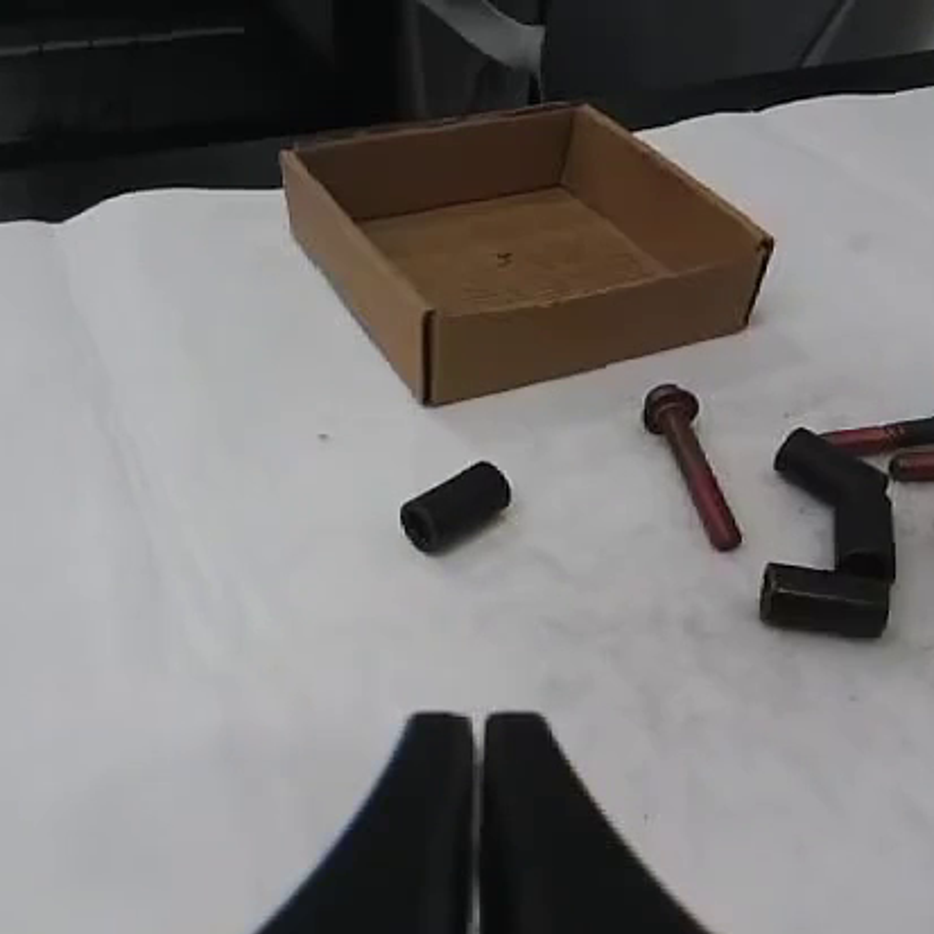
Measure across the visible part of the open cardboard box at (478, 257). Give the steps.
Physical span ≈ 17.4 cm
Opposite edges: (328, 281), (748, 216)
Span in pixels = √((748 − 328)² + (281 − 216)²) = 425 px
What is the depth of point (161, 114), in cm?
221.7
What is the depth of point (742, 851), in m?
0.276
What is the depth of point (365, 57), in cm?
216.0
